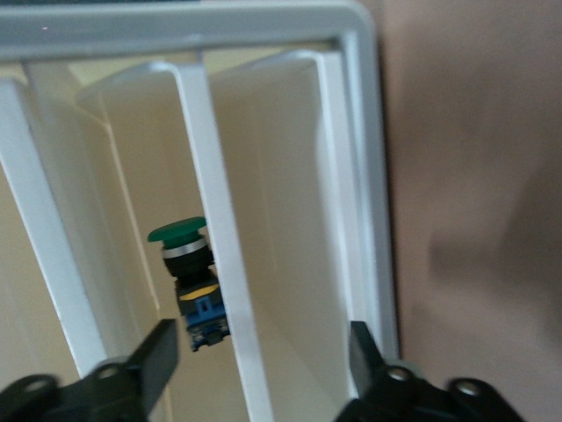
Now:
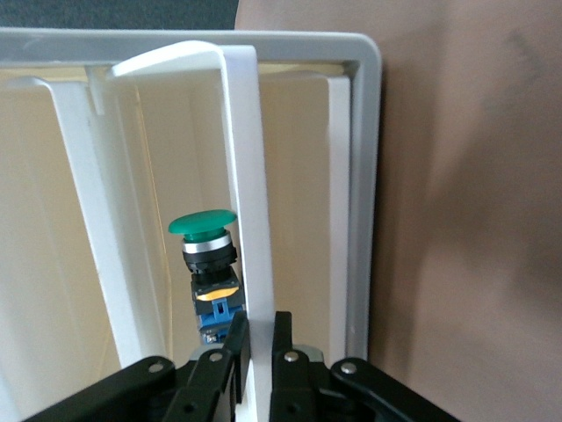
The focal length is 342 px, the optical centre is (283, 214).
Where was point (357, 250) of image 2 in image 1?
[372, 249]
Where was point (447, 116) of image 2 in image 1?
[465, 71]
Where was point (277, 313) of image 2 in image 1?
moved
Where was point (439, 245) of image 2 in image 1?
[475, 226]
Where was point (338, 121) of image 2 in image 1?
[332, 104]
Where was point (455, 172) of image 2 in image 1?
[485, 135]
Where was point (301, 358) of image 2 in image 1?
on the gripper
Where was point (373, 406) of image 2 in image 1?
on the gripper
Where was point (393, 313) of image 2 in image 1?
[424, 317]
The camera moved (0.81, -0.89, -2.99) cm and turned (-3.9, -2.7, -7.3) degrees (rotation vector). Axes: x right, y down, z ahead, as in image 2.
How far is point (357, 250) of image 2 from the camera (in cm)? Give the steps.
Same point in image 1: (372, 249)
Lens distortion: small
Without the rotation = (372, 249) rotated by (3.9, 2.7, 7.3) degrees = (385, 238)
Disparity in x = 385 − 357 = 28 px
Pixels from centre = 385 − 283 = 102 px
Depth = (focal length × move right − pixels from centre × move ahead) / disparity = (342 × 0.81 − 102 × (-2.99)) / 28 = (277.02 − (-304.98)) / 28 = 582 / 28 = 20.8 cm
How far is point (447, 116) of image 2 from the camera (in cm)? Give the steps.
Same point in image 1: (465, 71)
Lens distortion: small
Without the rotation = (465, 71) rotated by (3.9, 2.7, 7.3) degrees = (512, 65)
Disparity in x = 512 − 447 = 65 px
Pixels from centre = 512 − 283 = 229 px
Depth = (focal length × move right − pixels from centre × move ahead) / disparity = (342 × 0.81 − 229 × (-2.99)) / 65 = (277.02 − (-684.71)) / 65 = 961.73 / 65 = 14.8 cm
